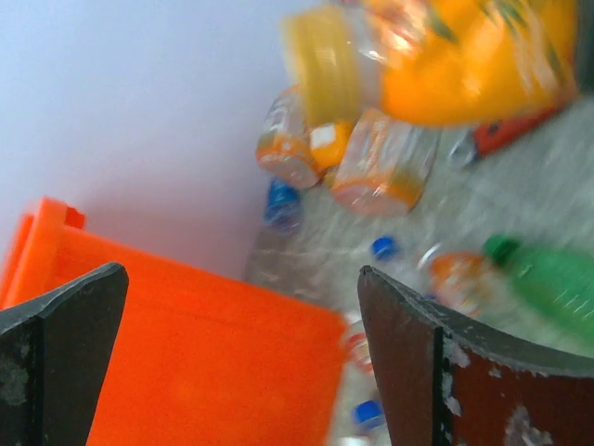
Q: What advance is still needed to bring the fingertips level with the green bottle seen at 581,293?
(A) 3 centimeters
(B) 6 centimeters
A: B
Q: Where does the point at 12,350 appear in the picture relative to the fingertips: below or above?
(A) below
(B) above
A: A
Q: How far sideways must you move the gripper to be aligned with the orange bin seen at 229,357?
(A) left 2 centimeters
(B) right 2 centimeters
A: A
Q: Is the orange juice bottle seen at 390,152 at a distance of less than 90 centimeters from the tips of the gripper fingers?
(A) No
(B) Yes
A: B
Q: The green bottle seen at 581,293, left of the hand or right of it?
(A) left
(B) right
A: B
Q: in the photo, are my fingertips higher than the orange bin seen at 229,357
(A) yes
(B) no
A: A
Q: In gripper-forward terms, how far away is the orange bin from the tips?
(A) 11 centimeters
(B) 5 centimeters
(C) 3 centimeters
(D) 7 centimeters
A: D
